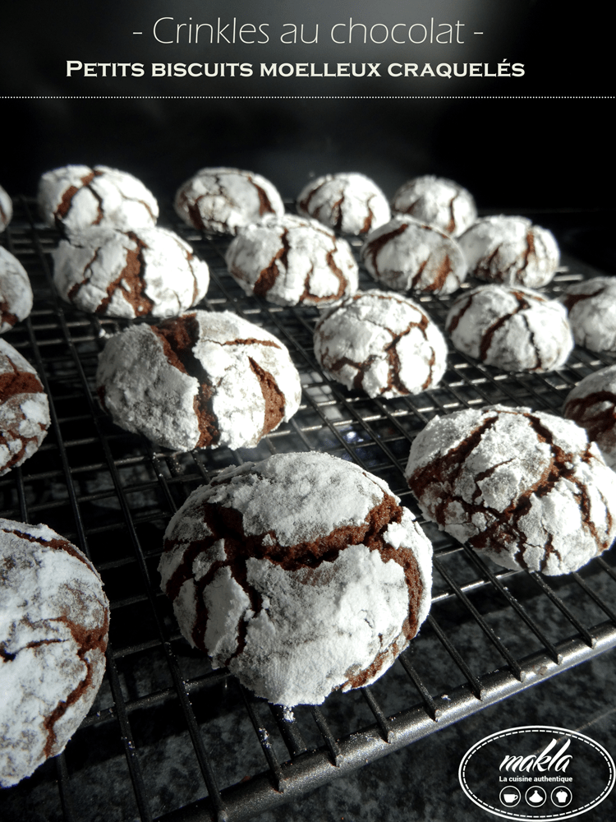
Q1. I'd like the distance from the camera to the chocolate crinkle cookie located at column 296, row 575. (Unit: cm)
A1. Maybe 12.9 cm.

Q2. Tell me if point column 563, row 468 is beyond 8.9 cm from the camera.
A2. Yes

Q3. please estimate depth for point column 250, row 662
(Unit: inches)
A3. Point column 250, row 662 sits about 5.0 in away.

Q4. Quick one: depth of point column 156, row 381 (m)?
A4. It's roughly 0.170 m from the lens.

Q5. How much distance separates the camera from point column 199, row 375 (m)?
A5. Maybe 0.171 m.

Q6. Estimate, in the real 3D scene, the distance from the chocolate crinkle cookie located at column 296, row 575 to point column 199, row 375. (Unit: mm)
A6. They're about 59 mm apart.

